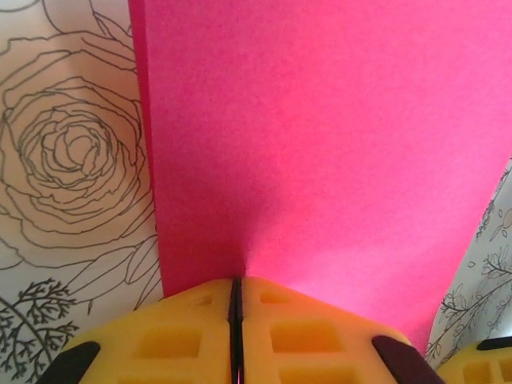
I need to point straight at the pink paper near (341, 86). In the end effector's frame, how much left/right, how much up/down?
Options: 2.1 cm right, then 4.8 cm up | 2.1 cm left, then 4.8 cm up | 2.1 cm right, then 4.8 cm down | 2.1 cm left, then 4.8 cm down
2.1 cm right, then 4.8 cm up

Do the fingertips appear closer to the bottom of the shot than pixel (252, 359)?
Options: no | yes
no

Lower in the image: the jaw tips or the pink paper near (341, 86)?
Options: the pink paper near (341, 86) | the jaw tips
the jaw tips

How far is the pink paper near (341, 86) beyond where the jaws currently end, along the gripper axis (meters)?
0.008 m

